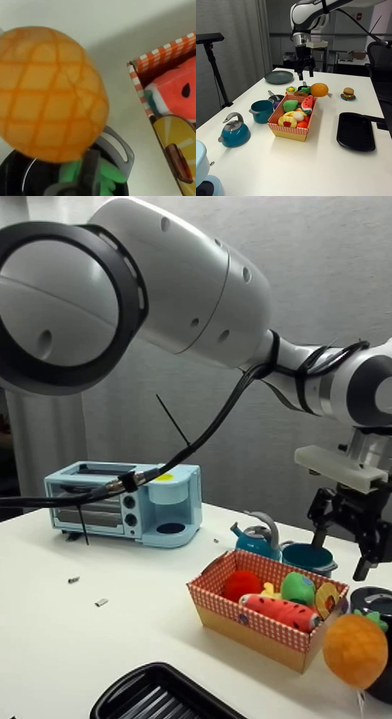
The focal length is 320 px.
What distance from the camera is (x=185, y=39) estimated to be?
0.258 meters

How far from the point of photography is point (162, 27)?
350mm

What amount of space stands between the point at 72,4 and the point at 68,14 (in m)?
0.011

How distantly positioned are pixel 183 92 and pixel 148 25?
0.410 ft

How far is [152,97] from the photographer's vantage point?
248 millimetres

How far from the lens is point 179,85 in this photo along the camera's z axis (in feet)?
0.820

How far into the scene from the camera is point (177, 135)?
9.50 inches

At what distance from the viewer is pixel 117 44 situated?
349mm

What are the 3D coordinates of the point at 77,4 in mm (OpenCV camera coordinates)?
(-21, -98, 348)

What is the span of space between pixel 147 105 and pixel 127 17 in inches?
5.05

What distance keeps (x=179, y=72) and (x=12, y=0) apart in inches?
7.64

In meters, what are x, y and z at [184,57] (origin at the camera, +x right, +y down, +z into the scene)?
(0.080, -0.038, 0.298)

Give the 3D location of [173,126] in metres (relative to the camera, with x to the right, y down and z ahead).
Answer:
(0.058, 0.022, 0.242)

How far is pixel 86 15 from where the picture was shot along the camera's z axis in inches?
13.72

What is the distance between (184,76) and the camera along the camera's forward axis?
0.252 m

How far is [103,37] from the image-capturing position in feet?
1.144

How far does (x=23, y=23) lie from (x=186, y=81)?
0.186 metres
